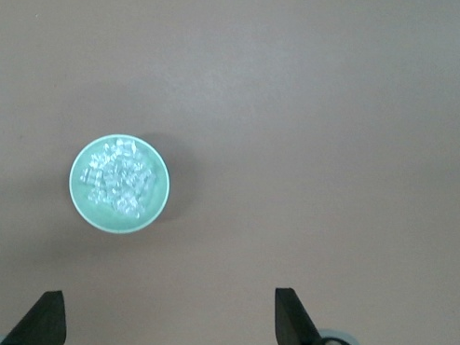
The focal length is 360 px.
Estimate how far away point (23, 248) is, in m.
0.542
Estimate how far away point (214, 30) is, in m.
0.519
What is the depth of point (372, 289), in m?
0.587
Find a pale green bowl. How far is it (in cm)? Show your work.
Pixel: (101, 216)
Edges: (69, 184), (169, 184)
Size in the image = 169 - 69 = 100 px
Real size ≈ 13.4 cm
Distance = focal length × real size / size in the image = 360 × 13.4 / 100 = 48.2 cm
